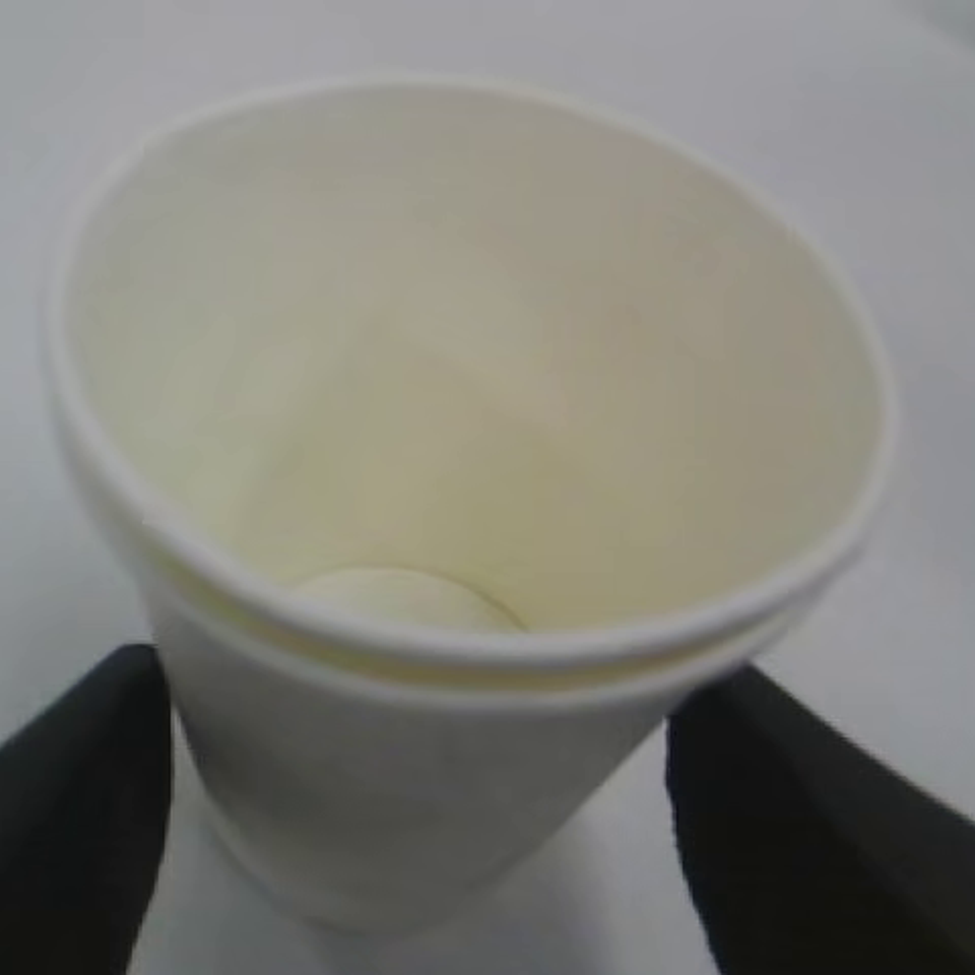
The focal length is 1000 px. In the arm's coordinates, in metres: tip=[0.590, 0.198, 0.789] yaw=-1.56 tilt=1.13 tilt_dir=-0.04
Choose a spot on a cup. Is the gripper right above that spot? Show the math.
Cup: at (462, 405)
Where the gripper would land: (392, 824)
Gap right in the picture ≈ 0.004 m
Gap up in the picture ≈ 0.040 m
Picture right, in the arm's axes = (cos(yaw), sin(yaw)) = (cos(-1.56), sin(-1.56)) = (0.011, -1.000)
Picture up, in the arm's axes = (-sin(yaw), cos(yaw)) = (1.000, 0.011)
Move = gap right × picture right + gap up × picture up = 0.004 × (0.011, -1.000) + 0.040 × (1.000, 0.011) = (0.040, -0.004) m
Goal = tip + move = (0.590, 0.198) + (0.040, -0.004) = (0.630, 0.194) m
Distance to move = √(0.040² + (-0.004)²) = 0.040 m
Lined up (within 0.02 m)? 0.040 ≥ 0.02, so no
